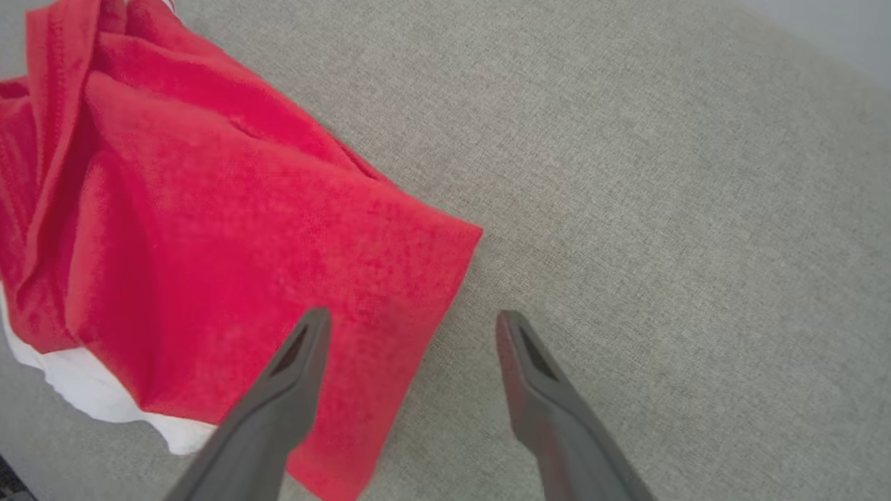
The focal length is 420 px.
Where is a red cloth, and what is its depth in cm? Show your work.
Pixel: (190, 219)
Opposite edges: (108, 368), (296, 106)
Apparent size = sqrt((296 - 108)**2 + (368 - 106)**2) = 322 px
Actual size ~ 12.4 cm
Distance from the camera = focal length * actual size / apparent size = 420 * 12.4 / 322 = 16.2 cm
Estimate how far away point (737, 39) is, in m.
0.24
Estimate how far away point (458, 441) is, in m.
0.18
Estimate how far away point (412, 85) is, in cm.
22.3
